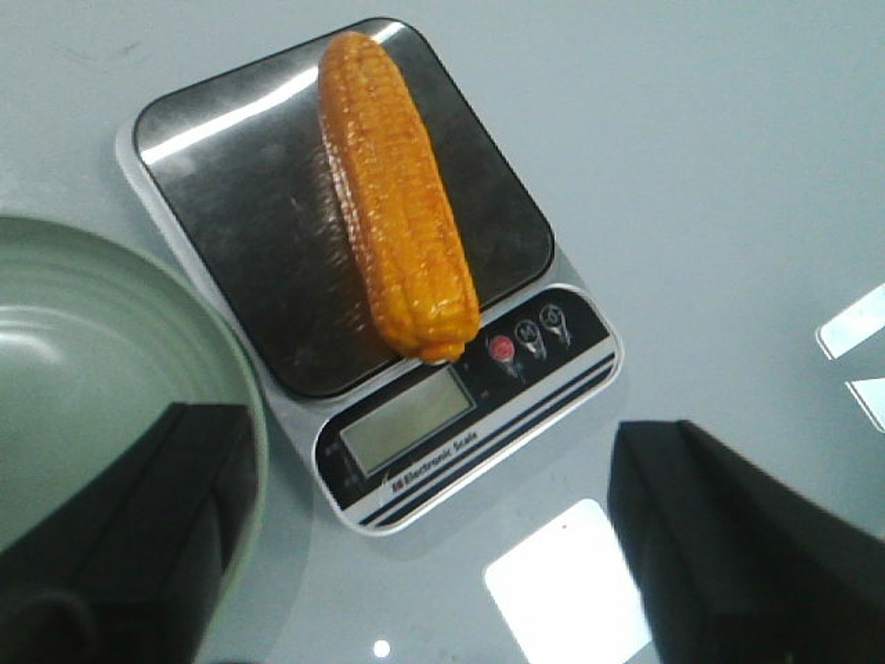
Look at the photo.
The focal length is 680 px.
Q: Can you estimate how wide the corn actually is?
A: Just about 3.9 cm.
Q: The corn, length end to end?
A: 13.5 cm end to end.
Q: camera to the corn distance pls
A: Approximately 24.0 cm.
Q: Along the viewing direction, how far away is the scale?
A: It's about 27.4 cm away.
Q: The corn located at (x=407, y=248) and the plate located at (x=108, y=339): distance?
A: That's roughly 13.1 cm.
